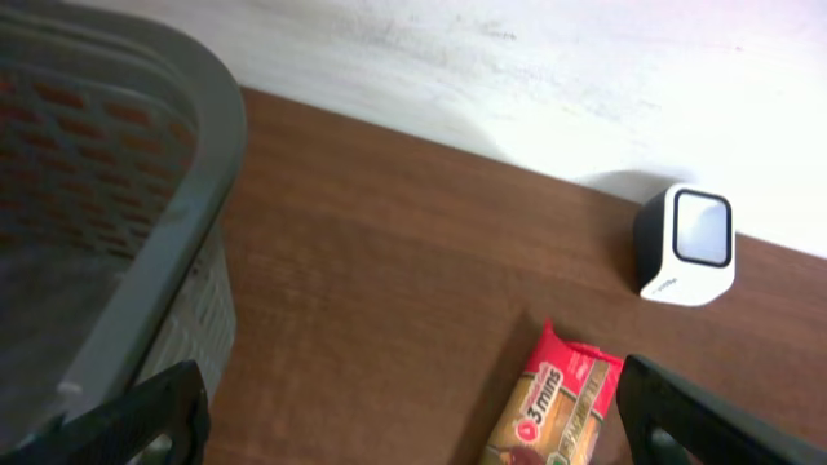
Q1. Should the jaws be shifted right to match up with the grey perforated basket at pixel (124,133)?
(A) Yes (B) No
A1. B

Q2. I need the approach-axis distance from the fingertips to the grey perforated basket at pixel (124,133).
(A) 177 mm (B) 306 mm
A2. A

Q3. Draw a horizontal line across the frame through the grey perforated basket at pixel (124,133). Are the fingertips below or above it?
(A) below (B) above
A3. A

